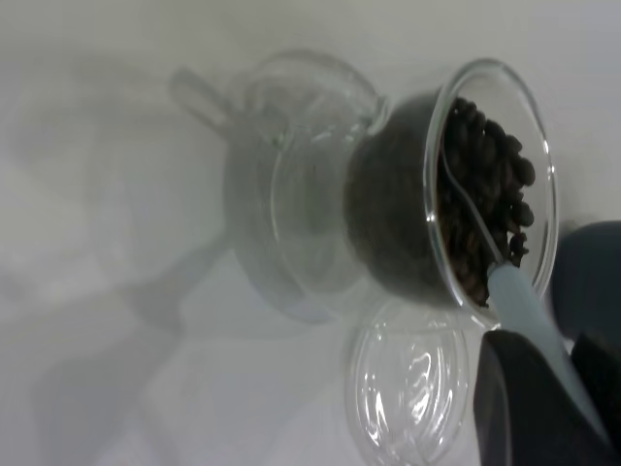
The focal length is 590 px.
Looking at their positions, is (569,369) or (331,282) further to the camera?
(331,282)

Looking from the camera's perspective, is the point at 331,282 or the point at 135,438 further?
the point at 331,282

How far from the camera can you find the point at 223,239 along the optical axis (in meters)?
0.217

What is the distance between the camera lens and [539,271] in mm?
237

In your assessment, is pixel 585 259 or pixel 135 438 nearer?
pixel 135 438

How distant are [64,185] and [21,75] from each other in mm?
33

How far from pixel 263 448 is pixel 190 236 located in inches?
3.38

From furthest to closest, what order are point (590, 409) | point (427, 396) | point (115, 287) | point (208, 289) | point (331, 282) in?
point (427, 396)
point (331, 282)
point (208, 289)
point (115, 287)
point (590, 409)

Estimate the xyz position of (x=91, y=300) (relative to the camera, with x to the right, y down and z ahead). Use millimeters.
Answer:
(-68, 18, 181)

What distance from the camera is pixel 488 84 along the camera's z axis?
0.210m

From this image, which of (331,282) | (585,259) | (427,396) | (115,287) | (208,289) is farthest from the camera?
(585,259)

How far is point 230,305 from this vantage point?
0.218 meters

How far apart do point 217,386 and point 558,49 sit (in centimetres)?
37.0

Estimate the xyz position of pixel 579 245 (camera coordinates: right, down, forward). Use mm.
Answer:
(180, 3, 412)

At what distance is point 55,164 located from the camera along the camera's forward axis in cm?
17.6

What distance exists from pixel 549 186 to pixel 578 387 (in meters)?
0.156

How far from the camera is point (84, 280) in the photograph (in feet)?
0.591

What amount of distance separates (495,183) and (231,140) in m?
0.097

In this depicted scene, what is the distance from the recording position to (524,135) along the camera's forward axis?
230mm

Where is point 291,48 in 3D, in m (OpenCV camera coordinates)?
(-0.011, -0.080, 0.247)

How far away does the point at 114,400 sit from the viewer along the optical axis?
0.607 ft

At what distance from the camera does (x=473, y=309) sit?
0.631 ft

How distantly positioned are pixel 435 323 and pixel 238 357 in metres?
0.128
